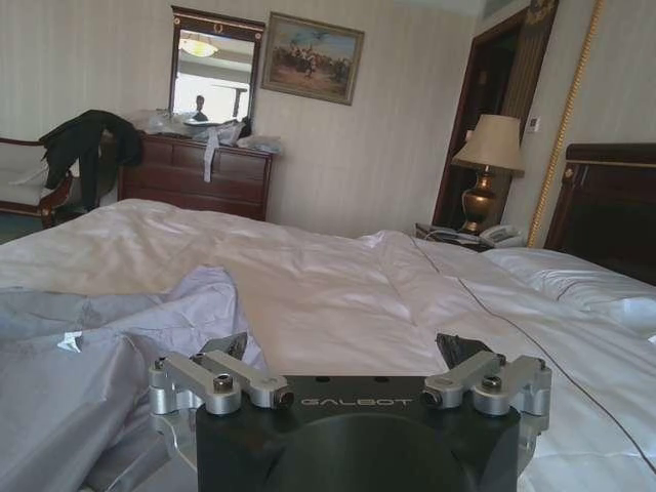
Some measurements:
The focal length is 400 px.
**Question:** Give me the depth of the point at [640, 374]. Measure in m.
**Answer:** 0.70

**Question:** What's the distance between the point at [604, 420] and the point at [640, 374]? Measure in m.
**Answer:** 0.21

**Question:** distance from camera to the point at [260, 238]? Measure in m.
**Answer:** 1.53

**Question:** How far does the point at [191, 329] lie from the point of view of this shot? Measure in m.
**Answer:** 0.60

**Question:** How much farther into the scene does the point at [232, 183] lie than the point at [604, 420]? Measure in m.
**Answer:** 2.63

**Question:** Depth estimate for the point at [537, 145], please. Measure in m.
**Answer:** 2.39

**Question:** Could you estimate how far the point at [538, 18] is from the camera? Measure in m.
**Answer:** 2.52

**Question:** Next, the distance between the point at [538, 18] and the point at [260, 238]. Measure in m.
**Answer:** 2.36

